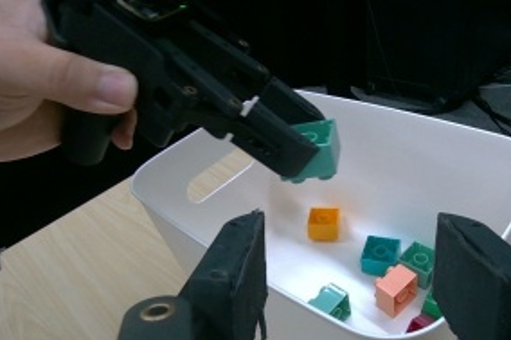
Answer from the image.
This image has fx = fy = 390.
### To drag a selection box from the center of the salmon brick seen at (396, 288) to the center of the orange brick seen at (322, 222) in top-origin pixel coordinates, would the y displacement be positive or negative? Return JSON.
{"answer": "negative"}

### To centre the salmon brick seen at (396, 288) in the frame, would a left or right pan of the camera help? Return JSON.
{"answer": "right"}

